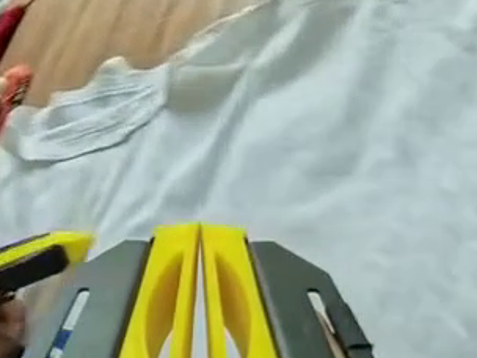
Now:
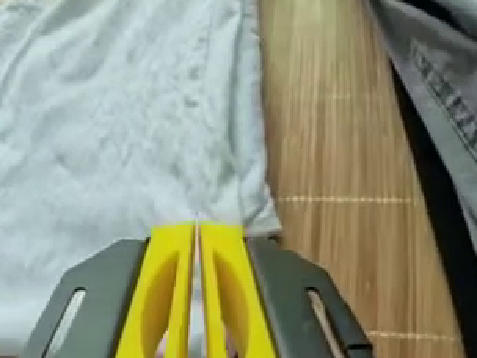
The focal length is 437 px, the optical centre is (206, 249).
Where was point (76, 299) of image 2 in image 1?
moved
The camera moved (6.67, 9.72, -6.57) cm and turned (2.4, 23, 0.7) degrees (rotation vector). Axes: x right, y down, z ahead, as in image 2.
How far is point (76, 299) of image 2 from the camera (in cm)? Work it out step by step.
Match in image 1: it moved, so can't triangulate
Depth ≈ 9.3 cm
